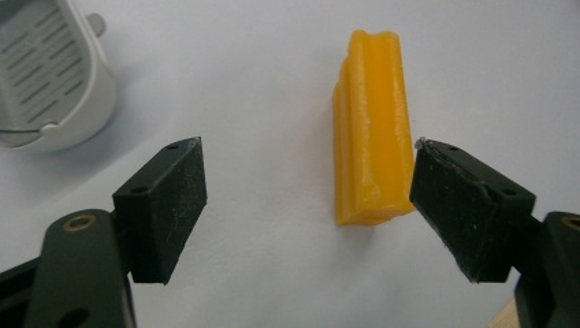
How far off is the surface at (257, 43) from the surface at (74, 245) (centimetres)?
=> 23
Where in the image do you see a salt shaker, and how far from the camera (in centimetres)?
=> No salt shaker visible.
Where in the image do you see a ridged orange plastic block, and how far from the camera (in centimetres)?
=> (372, 129), 15 cm
I need to know if the surface at (501, 216) is closer than 11 cm to the camera.
=> Yes.
